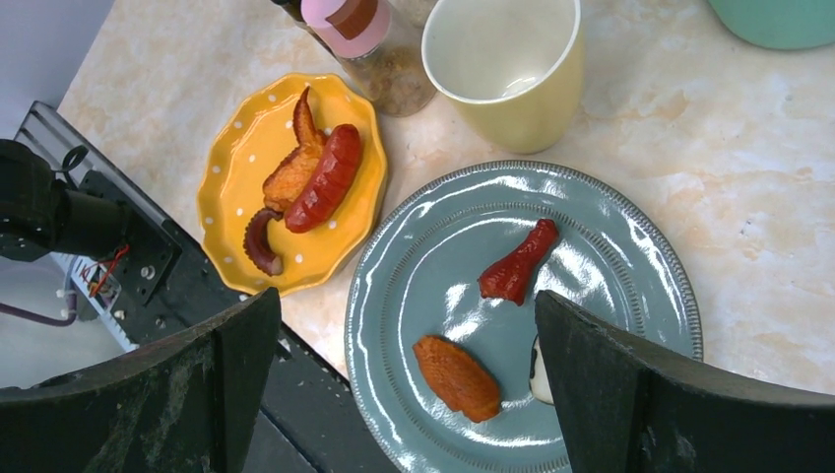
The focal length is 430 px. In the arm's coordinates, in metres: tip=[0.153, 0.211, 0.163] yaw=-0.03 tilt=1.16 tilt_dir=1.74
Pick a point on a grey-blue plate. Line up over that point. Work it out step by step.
Grey-blue plate: at (610, 255)
Spot straight below the gripper: (500, 322)
Error right in the image ≈ 0.070 m
Error up in the image ≈ 0.038 m
Image right, in the arm's axes = (cos(yaw), sin(yaw)) = (cos(-0.03), sin(-0.03)) = (1.000, -0.030)
Image up, in the arm's axes = (-sin(yaw), cos(yaw)) = (0.030, 1.000)
Move = error right · image right + error up · image up = 0.070 · (1.000, -0.030) + 0.038 · (0.030, 1.000) = (0.071, 0.036) m
Goal = tip + move = (0.153, 0.211) + (0.071, 0.036) = (0.224, 0.247) m
Length of the move = √(0.071² + 0.036²) = 0.080 m
Lined up before moving (within 0.02 m)? 0.080 ≥ 0.02, so no
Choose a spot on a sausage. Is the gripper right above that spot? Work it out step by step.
Sausage: at (326, 177)
Spot straight below the gripper: (500, 322)
Error right in the image ≈ -0.121 m
Error up in the image ≈ 0.108 m
Image right, in the arm's axes = (cos(yaw), sin(yaw)) = (cos(-0.03), sin(-0.03)) = (1.000, -0.030)
Image up, in the arm's axes = (-sin(yaw), cos(yaw)) = (0.030, 1.000)
Move = error right · image right + error up · image up = -0.121 · (1.000, -0.030) + 0.108 · (0.030, 1.000) = (-0.118, 0.112) m
Goal = tip + move = (0.153, 0.211) + (-0.118, 0.112) = (0.035, 0.323) m
Length of the move = √((-0.118)² + 0.112²) = 0.163 m
Lined up (within 0.02 m)? 0.163 ≥ 0.02, so no
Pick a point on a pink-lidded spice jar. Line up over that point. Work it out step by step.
Pink-lidded spice jar: at (344, 25)
Spot straight below the gripper: (500, 322)
Error right in the image ≈ -0.063 m
Error up in the image ≈ 0.170 m
Image right, in the arm's axes = (cos(yaw), sin(yaw)) = (cos(-0.03), sin(-0.03)) = (1.000, -0.030)
Image up, in the arm's axes = (-sin(yaw), cos(yaw)) = (0.030, 1.000)
Move = error right · image right + error up · image up = -0.063 · (1.000, -0.030) + 0.170 · (0.030, 1.000) = (-0.058, 0.172) m
Goal = tip + move = (0.153, 0.211) + (-0.058, 0.172) = (0.095, 0.383) m
Length of the move = √((-0.058)² + 0.172²) = 0.182 m
Lined up before moving (within 0.02 m)? 0.182 ≥ 0.02, so no
